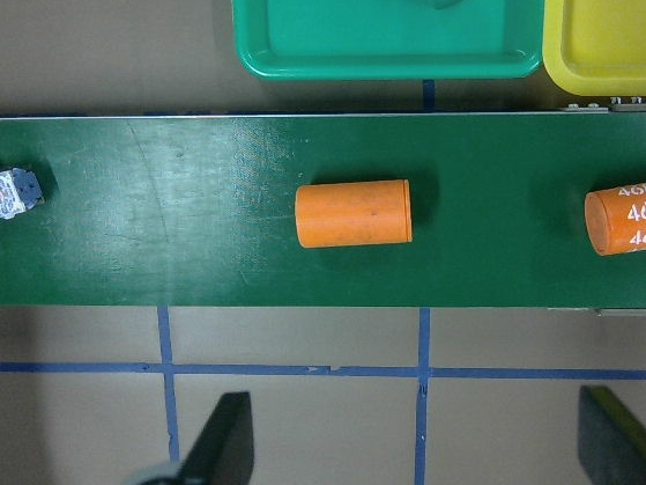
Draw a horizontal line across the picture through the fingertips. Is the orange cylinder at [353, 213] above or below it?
Above

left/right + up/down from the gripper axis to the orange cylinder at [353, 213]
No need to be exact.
Left: 0.03 m, then up: 0.03 m

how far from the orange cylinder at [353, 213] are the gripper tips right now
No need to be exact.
Around 0.22 m

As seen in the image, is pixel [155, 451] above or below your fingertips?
Below

